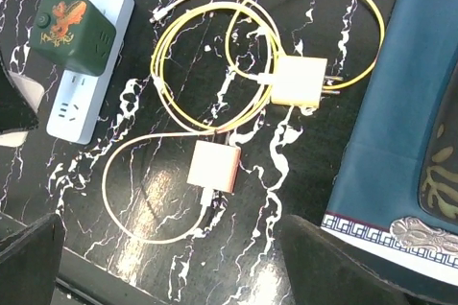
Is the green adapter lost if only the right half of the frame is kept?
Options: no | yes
yes
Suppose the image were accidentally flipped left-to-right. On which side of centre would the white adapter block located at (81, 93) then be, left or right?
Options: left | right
right
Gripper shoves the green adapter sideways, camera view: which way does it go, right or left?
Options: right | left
left
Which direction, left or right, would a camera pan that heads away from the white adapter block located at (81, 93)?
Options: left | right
right
